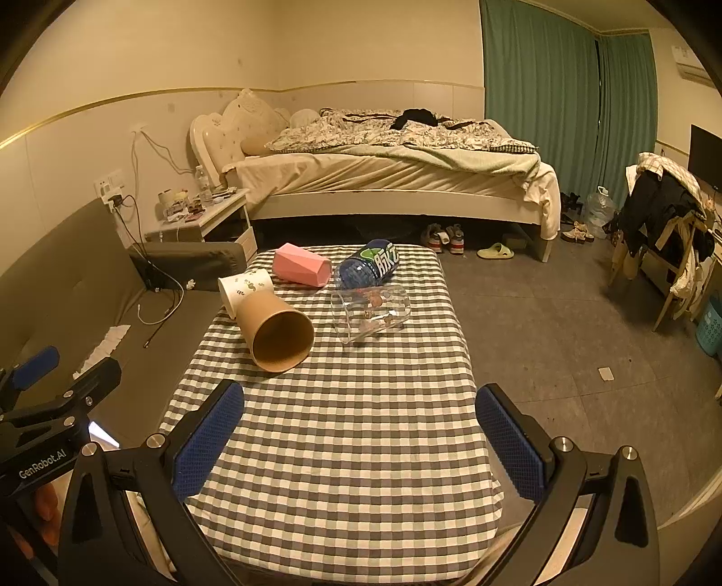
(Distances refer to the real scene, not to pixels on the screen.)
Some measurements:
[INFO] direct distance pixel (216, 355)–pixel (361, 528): 31cm
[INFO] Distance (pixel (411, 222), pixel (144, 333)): 160cm
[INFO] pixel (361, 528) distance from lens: 20cm
